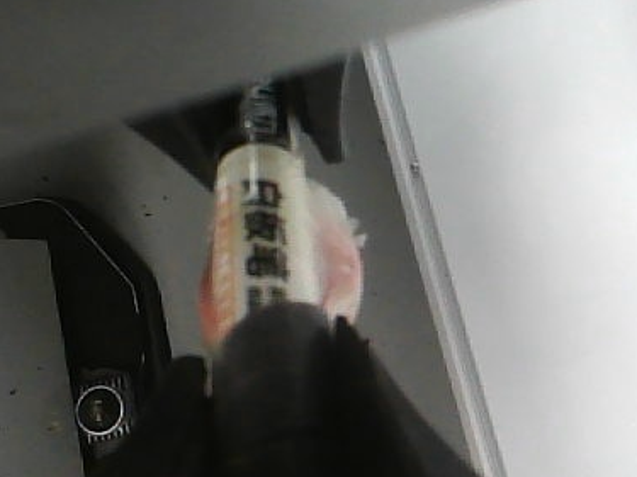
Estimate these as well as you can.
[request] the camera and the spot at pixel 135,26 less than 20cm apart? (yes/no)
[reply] yes
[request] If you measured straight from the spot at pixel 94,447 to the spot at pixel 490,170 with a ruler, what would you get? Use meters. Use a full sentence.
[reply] The straight-line distance between the spot at pixel 94,447 and the spot at pixel 490,170 is 0.636m.
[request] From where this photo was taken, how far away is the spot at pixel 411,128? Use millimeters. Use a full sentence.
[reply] The distance between the lens and the spot at pixel 411,128 is 420mm.
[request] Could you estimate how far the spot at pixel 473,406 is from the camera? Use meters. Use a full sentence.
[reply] The distance from the camera to the spot at pixel 473,406 is 0.399m.
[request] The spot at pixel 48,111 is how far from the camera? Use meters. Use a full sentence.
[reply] In this image, the depth of the spot at pixel 48,111 is roughly 0.083m.
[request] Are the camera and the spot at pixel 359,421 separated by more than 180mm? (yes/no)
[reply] no
